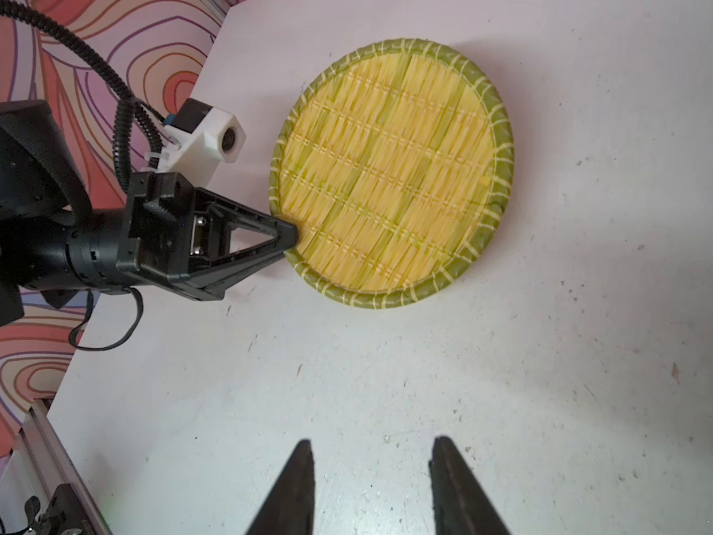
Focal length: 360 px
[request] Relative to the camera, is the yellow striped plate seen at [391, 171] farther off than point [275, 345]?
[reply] No.
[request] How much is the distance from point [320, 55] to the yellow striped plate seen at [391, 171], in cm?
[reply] About 25.6 cm.
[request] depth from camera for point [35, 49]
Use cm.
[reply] About 52.3 cm.
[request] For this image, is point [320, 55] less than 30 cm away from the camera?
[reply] No.
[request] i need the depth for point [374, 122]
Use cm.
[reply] About 28.4 cm.
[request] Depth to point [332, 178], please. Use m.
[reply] About 0.294 m.
